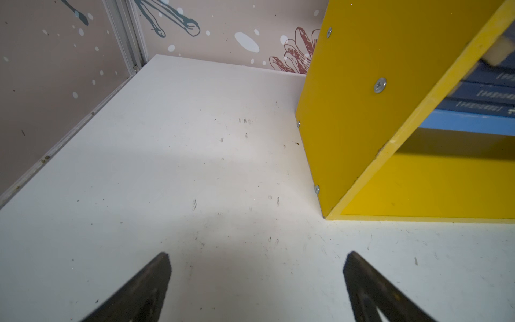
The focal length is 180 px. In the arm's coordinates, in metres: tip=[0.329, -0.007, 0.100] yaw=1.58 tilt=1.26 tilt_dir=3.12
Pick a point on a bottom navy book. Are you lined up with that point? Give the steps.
Bottom navy book: at (460, 105)
Where the gripper would land if lowered straight down: (243, 298)
Error right in the picture: about 0.119 m
Error up in the picture: about 0.066 m
Picture right, in the arm's axes = (cos(yaw), sin(yaw)) = (cos(1.58), sin(1.58)) = (-0.009, 1.000)
Picture up, in the arm's axes = (-sin(yaw), cos(yaw)) = (-1.000, -0.009)
Move = error right * picture right + error up * picture up = 0.119 * (-0.009, 1.000) + 0.066 * (-1.000, -0.009) = (-0.067, 0.118) m
Goal = tip + move = (0.329, -0.007) + (-0.067, 0.118) = (0.262, 0.111) m
Length of the move = sqrt((-0.067)^2 + 0.118^2) = 0.136 m
Lined up (within 0.02 m)? 0.136 >= 0.02, so no
